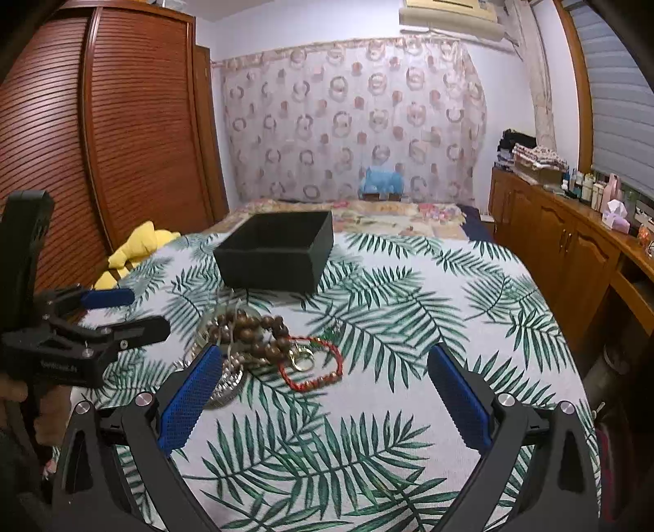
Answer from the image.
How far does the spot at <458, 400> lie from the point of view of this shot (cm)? 7.5 centimetres.
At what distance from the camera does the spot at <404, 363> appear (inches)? 7.9 inches.
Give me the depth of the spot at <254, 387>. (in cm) 19.3 centimetres.
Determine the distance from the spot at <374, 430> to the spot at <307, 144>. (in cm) 217.4 centimetres.
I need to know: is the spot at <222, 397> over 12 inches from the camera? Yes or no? No.
